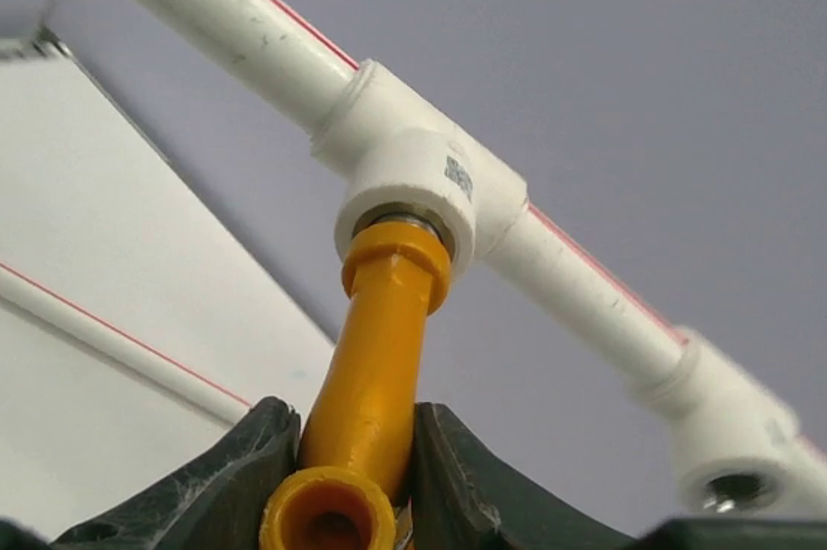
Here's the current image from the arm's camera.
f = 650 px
For alignment with the orange-yellow faucet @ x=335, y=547, what lateral step should the arm take? Reply in plain English. Around 0.2 centimeters to the left.
Compute the depth of the orange-yellow faucet in camera coordinates. Reply in plain English. Somewhere near 10.7 centimeters.
